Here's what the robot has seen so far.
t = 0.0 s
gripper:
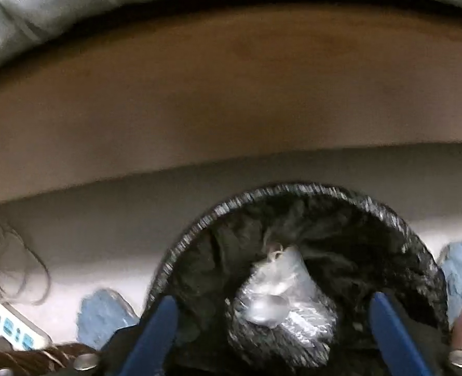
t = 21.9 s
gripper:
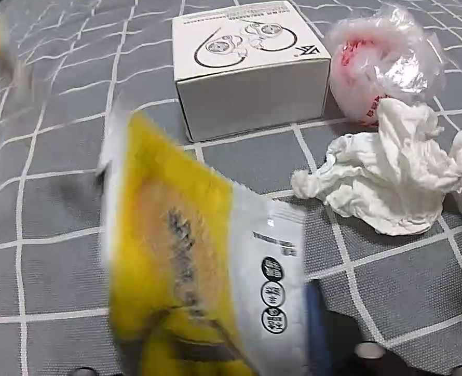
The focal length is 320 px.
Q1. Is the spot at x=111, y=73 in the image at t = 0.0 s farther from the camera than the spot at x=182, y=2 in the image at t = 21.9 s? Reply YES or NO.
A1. NO.

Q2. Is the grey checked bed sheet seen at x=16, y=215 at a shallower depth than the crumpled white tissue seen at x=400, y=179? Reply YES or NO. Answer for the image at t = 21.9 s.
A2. NO.

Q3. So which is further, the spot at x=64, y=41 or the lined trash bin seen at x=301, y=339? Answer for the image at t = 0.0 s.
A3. The lined trash bin seen at x=301, y=339.

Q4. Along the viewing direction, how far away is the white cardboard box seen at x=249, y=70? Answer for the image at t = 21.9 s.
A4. 131 mm.

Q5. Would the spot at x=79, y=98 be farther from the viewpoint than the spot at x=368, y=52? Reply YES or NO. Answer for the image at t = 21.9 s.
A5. YES.

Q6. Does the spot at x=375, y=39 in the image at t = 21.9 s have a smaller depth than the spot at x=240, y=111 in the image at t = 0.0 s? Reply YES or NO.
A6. YES.

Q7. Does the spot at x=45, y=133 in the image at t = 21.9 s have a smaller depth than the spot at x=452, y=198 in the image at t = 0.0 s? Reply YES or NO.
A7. YES.

